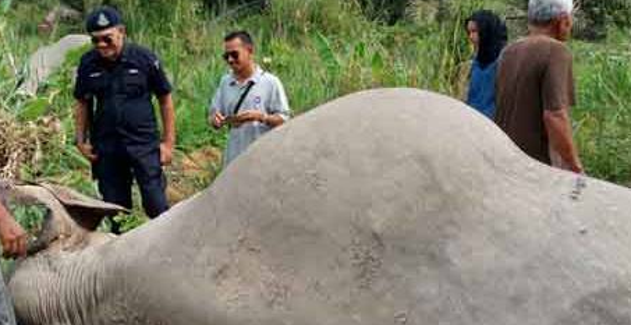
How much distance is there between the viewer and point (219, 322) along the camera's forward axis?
3.78 m

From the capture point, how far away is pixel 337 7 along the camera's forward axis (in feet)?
45.6

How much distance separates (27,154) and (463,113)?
408cm

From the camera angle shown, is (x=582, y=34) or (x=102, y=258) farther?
(x=582, y=34)

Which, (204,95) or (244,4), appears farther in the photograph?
(244,4)

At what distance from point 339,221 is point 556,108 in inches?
65.6

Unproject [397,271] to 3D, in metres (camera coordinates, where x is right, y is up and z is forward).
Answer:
(0.25, -0.33, 3.59)

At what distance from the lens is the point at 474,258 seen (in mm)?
3581

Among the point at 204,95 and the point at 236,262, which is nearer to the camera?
the point at 236,262

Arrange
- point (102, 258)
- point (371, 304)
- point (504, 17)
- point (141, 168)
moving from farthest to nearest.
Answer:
1. point (504, 17)
2. point (141, 168)
3. point (102, 258)
4. point (371, 304)

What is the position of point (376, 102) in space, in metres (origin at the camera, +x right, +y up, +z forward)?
(0.21, 0.20, 4.01)

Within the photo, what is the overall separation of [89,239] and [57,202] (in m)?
0.19

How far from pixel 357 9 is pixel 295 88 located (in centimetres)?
591

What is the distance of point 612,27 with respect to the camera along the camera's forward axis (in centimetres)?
1636

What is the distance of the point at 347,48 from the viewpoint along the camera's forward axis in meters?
10.7

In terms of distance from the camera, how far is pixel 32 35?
13.9 m

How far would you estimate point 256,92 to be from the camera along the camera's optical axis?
19.5 ft

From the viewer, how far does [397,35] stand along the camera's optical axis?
44.3 feet

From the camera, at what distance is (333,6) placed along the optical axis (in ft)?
45.4

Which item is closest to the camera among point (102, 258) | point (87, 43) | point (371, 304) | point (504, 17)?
point (371, 304)

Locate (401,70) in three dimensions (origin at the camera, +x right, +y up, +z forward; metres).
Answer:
(0.66, 0.71, 9.07)

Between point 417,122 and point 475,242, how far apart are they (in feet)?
1.65

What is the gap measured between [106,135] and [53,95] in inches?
106
